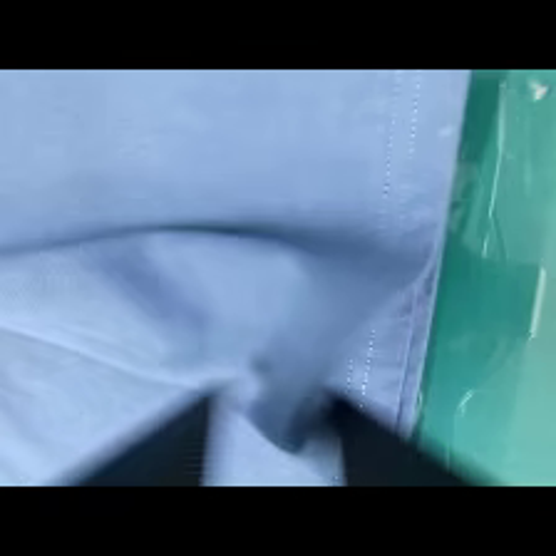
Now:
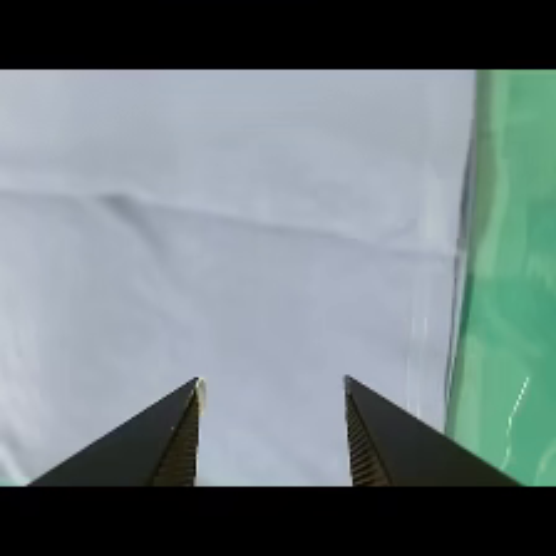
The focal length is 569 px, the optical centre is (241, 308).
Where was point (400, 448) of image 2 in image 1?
on the gripper
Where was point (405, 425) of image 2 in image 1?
on the gripper
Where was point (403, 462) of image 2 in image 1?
on the gripper
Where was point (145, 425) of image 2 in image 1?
on the gripper
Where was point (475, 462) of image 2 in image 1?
on the gripper
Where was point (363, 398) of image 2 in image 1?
on the gripper
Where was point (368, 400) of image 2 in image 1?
on the gripper
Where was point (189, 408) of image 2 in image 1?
on the gripper
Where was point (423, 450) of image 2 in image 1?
on the gripper
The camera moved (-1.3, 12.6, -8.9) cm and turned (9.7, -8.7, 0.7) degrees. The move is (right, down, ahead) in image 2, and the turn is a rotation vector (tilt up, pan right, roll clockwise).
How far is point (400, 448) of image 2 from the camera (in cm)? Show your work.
Match in image 1: it moves with the camera, so can't triangulate
Depth by eye ≈ 12.3 cm
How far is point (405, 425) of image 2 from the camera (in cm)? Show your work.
Match in image 1: it moves with the camera, so can't triangulate
Depth by eye ≈ 13.2 cm
